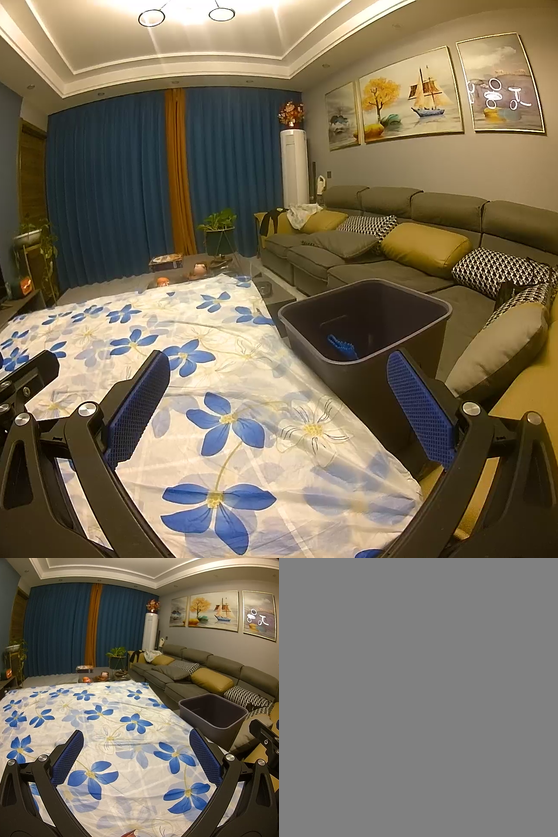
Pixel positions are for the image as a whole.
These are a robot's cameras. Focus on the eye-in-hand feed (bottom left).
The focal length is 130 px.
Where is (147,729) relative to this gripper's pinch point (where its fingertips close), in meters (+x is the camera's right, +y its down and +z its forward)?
(0.028, 0.067, 0.260)

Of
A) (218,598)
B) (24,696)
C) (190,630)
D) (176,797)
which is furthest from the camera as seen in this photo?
(190,630)

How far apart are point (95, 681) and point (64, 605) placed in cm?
258.7

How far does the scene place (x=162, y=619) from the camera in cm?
317.3

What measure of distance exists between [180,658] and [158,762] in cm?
259.0

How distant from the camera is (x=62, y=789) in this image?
0.170 metres

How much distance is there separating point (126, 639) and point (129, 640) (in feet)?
0.242

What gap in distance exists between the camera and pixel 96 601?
2.507 m

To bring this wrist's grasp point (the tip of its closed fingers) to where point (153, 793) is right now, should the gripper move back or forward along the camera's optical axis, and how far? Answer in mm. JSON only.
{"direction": "forward", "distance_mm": 70}

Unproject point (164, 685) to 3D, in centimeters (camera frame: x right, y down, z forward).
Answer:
(34.6, -16.1, 181.7)

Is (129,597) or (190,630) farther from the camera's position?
(129,597)

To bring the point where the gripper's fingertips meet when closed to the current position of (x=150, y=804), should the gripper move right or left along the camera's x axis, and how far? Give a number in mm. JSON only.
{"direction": "right", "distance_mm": 24}

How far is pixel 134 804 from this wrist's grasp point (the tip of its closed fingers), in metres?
0.166

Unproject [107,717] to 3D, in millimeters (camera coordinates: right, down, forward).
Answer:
(-107, 66, 424)

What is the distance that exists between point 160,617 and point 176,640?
3.326 feet

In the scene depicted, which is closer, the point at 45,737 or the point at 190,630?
the point at 45,737

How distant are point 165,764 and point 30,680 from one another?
339.8cm

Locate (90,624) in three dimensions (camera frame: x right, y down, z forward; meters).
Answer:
(-1.226, -1.816, 2.721)

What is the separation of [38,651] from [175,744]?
11.591ft

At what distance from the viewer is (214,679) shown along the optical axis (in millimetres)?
1608

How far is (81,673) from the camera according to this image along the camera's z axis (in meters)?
1.705

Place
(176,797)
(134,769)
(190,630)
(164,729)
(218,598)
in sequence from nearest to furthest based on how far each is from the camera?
(176,797)
(134,769)
(164,729)
(218,598)
(190,630)

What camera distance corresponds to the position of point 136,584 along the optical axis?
7.950 ft

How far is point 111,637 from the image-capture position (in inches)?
122.13

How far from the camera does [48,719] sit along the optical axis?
35.2 centimetres

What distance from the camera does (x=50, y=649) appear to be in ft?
8.242
